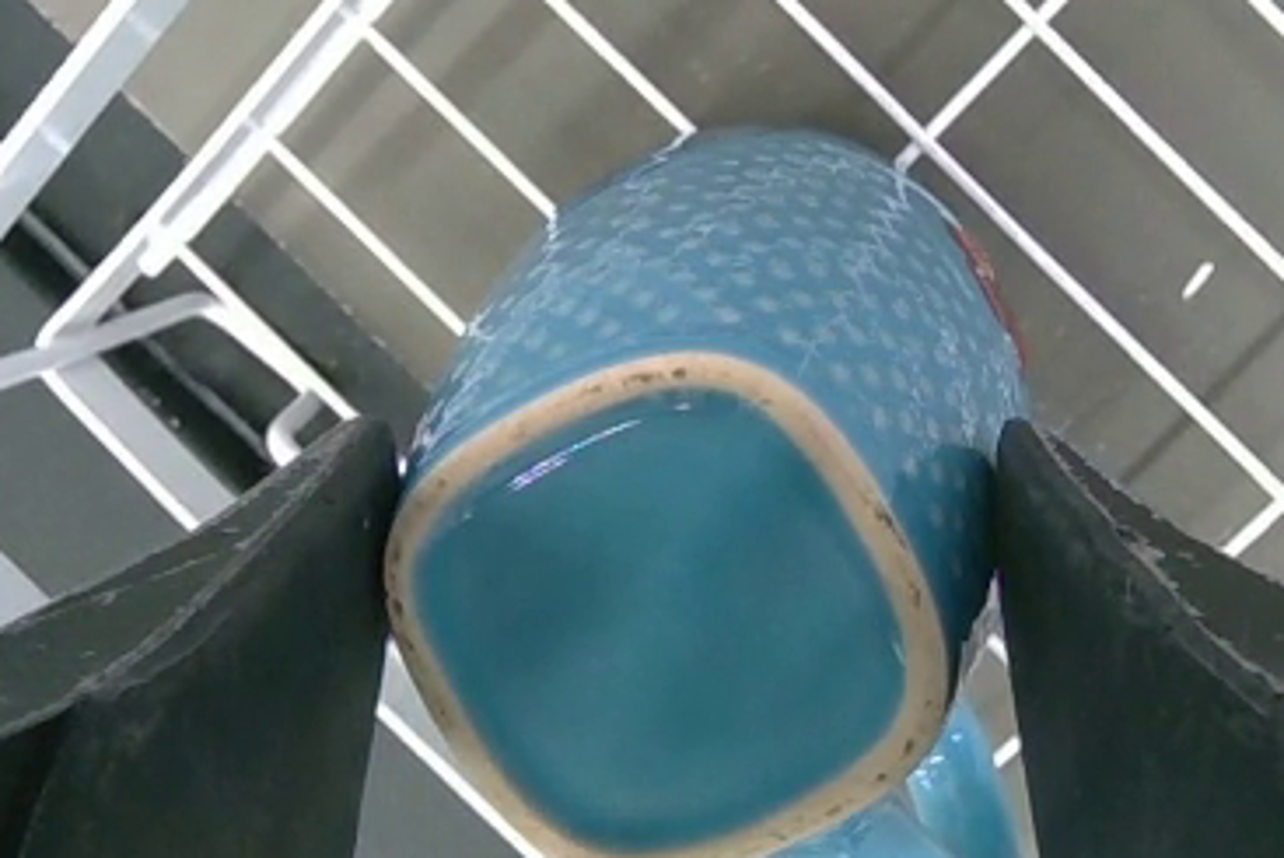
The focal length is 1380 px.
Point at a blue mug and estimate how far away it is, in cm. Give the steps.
Location: (694, 565)
Edges: (393, 534), (988, 538)
Size in the image = √((988 − 393)² + (538 − 534)²) = 595 px
Actual size ≈ 5.9 cm
Depth = focal length × actual size / size in the image = 1380 × 5.9 / 595 = 13.7 cm
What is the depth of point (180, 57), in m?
0.26
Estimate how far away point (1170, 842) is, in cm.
8.9
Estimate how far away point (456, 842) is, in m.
0.28
